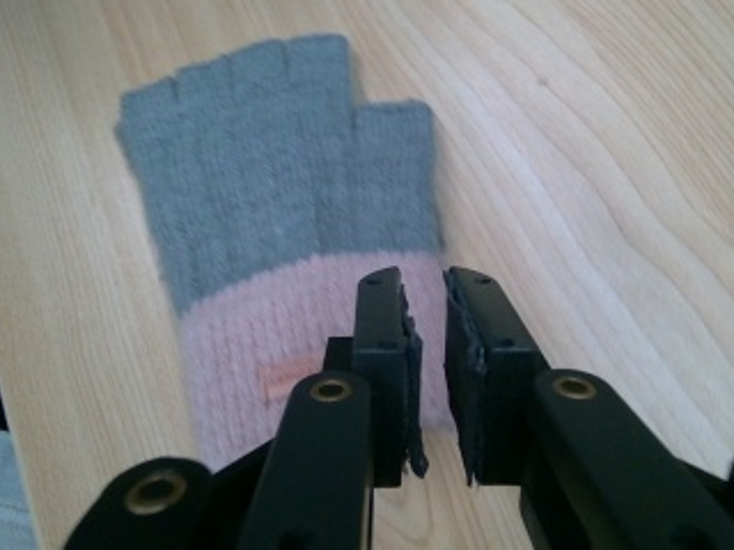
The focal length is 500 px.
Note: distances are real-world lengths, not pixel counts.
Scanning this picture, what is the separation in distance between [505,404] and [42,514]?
0.561ft

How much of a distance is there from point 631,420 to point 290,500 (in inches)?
1.68

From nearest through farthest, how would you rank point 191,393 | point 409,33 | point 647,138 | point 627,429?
point 627,429 < point 191,393 < point 647,138 < point 409,33

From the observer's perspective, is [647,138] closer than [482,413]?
No

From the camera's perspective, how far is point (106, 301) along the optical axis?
0.608 ft

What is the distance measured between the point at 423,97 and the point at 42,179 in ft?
0.508

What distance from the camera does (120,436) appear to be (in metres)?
0.172

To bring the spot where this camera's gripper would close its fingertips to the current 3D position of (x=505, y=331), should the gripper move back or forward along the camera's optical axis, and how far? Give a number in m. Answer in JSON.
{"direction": "back", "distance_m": 0.033}

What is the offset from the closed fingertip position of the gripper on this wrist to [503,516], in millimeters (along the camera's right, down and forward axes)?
(30, 67, 41)

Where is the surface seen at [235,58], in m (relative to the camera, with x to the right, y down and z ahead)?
(-0.051, -0.084, 0.195)

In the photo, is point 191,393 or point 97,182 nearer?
point 191,393

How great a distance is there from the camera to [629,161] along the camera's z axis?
181 mm

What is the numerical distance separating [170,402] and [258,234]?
0.065 metres

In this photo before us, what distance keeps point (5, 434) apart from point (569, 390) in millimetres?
209

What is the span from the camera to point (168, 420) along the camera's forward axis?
17.2 centimetres

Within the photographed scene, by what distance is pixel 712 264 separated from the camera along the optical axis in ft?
0.551

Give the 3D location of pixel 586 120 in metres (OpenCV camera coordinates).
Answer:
(0.083, -0.059, 0.186)

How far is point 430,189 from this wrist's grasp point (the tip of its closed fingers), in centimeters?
7.8

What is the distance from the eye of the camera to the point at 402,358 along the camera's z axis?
0.248 feet

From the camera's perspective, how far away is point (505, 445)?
7.7 cm

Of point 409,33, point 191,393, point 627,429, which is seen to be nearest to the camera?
point 627,429

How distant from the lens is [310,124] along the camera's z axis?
189 millimetres

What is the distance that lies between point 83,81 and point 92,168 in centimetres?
4.2

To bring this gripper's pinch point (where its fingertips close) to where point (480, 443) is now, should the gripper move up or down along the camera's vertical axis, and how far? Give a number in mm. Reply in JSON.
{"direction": "down", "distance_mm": 18}

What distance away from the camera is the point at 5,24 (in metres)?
0.223

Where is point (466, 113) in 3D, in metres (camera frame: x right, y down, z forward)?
(0.039, -0.062, 0.191)

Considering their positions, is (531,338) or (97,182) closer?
(531,338)
